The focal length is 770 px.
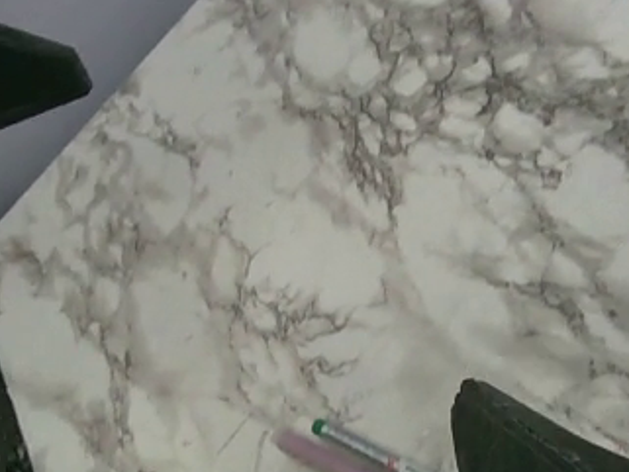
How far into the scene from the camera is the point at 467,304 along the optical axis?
38.8 centimetres

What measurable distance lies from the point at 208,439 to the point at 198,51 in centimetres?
35.8

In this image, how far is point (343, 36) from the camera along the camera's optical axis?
55.7 centimetres

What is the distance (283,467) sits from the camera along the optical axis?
39.5 cm

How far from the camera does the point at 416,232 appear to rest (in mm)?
430

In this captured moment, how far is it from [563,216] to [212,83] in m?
0.332

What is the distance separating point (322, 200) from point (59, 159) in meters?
0.334

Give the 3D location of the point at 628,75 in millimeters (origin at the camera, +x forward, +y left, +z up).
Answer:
(408, -158, 81)

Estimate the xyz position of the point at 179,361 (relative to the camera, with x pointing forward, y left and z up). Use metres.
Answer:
(0.479, 0.086, -0.080)

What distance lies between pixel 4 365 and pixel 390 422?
35.4cm

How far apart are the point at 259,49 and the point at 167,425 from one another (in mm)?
305

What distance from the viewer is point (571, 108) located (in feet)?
1.367

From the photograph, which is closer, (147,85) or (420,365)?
(420,365)

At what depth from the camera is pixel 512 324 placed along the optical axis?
36.9 cm

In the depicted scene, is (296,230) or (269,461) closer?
(269,461)

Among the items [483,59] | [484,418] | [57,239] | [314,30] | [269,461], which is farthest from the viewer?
[57,239]

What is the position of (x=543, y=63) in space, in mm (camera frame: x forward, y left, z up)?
(443, -126, 95)

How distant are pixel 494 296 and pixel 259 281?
0.154 m

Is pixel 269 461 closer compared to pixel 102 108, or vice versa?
pixel 269 461

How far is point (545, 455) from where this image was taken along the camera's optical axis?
0.333ft

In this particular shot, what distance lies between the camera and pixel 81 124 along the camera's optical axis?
29.84 inches

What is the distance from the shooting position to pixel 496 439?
4.79 inches

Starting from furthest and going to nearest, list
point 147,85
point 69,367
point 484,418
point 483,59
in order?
point 147,85
point 69,367
point 483,59
point 484,418
